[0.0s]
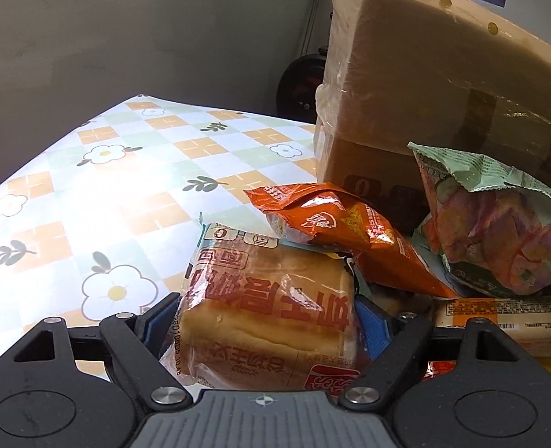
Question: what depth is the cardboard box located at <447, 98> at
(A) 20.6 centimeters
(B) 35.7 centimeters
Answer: A

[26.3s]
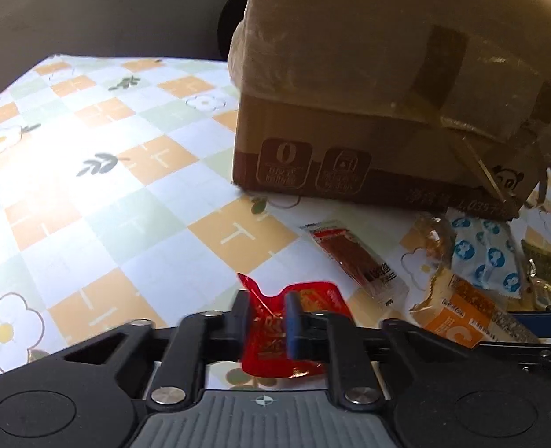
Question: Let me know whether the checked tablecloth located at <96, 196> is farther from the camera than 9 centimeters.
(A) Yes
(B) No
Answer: A

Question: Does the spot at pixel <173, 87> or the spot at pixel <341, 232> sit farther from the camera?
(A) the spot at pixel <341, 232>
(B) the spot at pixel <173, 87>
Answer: B

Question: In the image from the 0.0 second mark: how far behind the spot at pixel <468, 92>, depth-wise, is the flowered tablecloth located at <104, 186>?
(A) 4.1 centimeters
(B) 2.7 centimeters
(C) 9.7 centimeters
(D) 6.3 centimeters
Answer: C

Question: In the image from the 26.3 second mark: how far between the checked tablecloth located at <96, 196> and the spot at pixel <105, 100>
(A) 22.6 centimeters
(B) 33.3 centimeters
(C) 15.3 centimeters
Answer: C

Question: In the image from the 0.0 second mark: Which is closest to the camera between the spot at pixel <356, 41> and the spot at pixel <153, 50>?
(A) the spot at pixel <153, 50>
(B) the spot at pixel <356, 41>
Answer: B

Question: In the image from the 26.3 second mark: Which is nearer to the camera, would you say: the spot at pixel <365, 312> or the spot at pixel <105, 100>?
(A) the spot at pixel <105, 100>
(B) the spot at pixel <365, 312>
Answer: B

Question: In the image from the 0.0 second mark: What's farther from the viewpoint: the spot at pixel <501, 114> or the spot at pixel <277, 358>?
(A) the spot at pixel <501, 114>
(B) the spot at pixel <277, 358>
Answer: A

